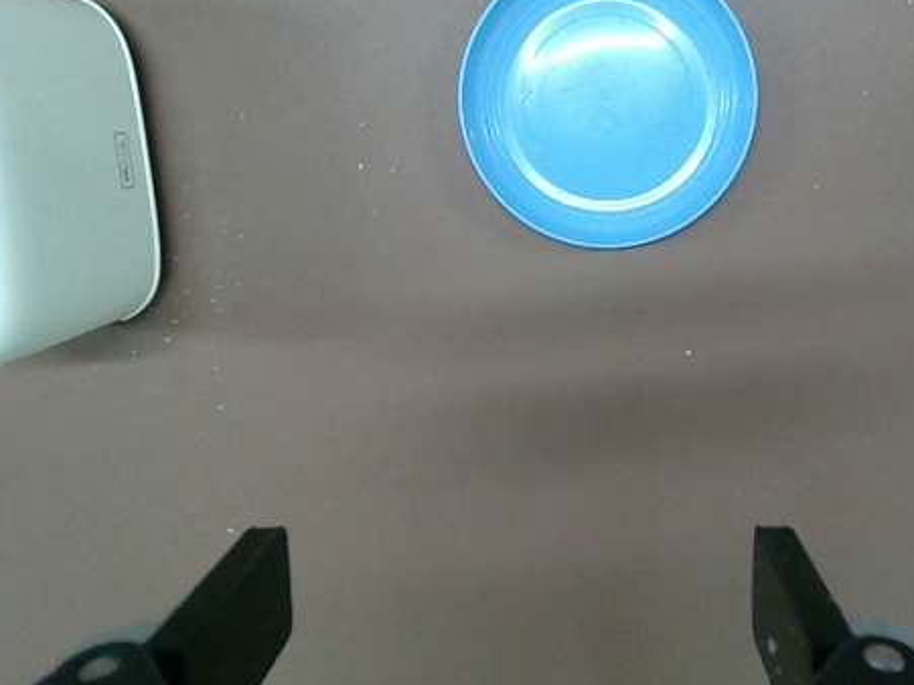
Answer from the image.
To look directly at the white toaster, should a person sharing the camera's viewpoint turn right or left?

left

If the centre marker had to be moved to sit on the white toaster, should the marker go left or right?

left

